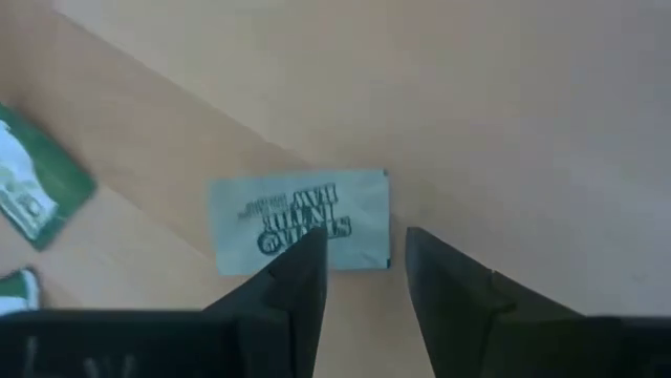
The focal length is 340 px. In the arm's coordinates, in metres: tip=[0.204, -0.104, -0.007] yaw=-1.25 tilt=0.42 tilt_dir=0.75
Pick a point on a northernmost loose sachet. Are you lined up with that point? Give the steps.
Northernmost loose sachet: pixel (301, 222)
Spot straight below the gripper: (369, 242)
Error right in the picture: about -0.023 m
Error up in the picture: about 0.007 m
Picture right, in the arm's axes = (cos(yaw), sin(yaw)) = (cos(-1.25), sin(-1.25)) = (0.315, -0.949)
Picture up, in the arm's axes = (-sin(yaw), cos(yaw)) = (0.949, 0.315)
Move = error right * picture right + error up * picture up = -0.023 * (0.315, -0.949) + 0.007 * (0.949, 0.315) = (-0.001, 0.024) m
New position = tip + move = (0.204, -0.104) + (-0.001, 0.024) = (0.203, -0.080) m
Length of the move = sqrt((-0.001)^2 + 0.024^2) = 0.024 m
Lined up (within 0.02 m)? 0.024 >= 0.02, so no
